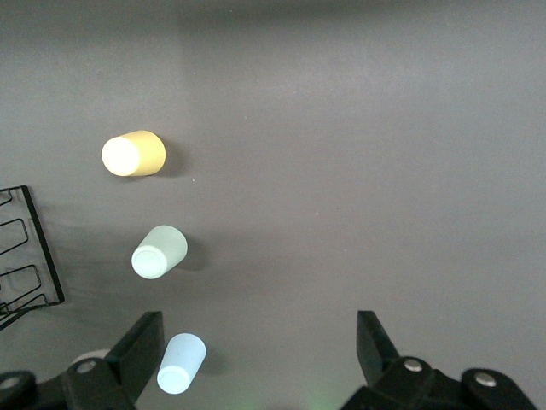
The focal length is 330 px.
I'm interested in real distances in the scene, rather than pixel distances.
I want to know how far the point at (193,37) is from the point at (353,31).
Looks like 254 millimeters.

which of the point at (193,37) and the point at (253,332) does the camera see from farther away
Looks like the point at (253,332).

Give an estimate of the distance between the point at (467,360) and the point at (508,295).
Roughly 153 millimeters in a straight line.

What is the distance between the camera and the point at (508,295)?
That's 618 millimeters.

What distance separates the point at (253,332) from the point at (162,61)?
509 millimeters or so.

